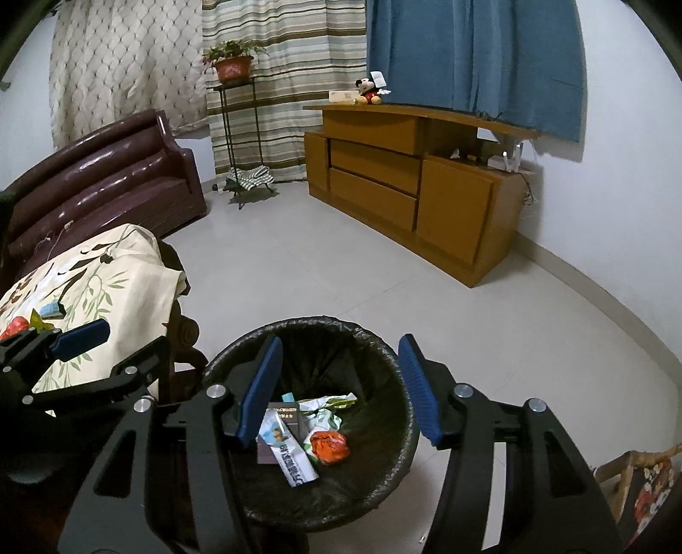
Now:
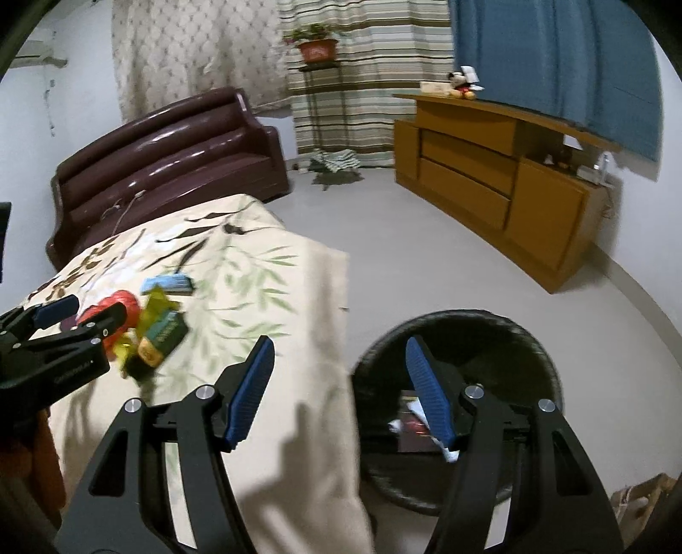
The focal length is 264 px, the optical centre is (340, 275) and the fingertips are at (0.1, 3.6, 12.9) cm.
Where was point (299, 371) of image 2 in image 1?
[101, 374]
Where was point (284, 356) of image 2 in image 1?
[93, 363]
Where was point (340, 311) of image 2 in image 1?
[160, 325]
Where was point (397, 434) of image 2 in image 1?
[256, 446]
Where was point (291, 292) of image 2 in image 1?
[113, 310]
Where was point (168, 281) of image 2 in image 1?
[50, 308]
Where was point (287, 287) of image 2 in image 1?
[111, 307]
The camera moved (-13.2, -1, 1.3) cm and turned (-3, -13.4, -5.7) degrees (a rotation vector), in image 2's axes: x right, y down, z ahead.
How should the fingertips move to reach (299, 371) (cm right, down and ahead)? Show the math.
In image 1: (101, 374)
Lens distortion: too large to triangulate
Estimated depth ≈ 15.9 cm
Right of the camera ≈ -2.6 cm
Down from the camera ≈ 6.2 cm
From the fingertips = (right, down, depth) - fingertips = (-2.6, 6.2, 15.9) - (0.1, 3.6, 12.9) = (-2.7, 2.6, 3.0) cm
Between the fingers? no
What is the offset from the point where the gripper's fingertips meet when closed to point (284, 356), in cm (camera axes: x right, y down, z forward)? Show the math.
In image 1: (93, 363)
Lens distortion: too large to triangulate
Estimated depth ≈ 16.6 cm
Right of the camera ≈ -3.7 cm
Down from the camera ≈ 5.4 cm
From the fingertips = (right, down, depth) - fingertips = (-3.7, 5.4, 16.6) - (0.1, 3.6, 12.9) = (-3.8, 1.8, 3.7) cm
Between the fingers? no
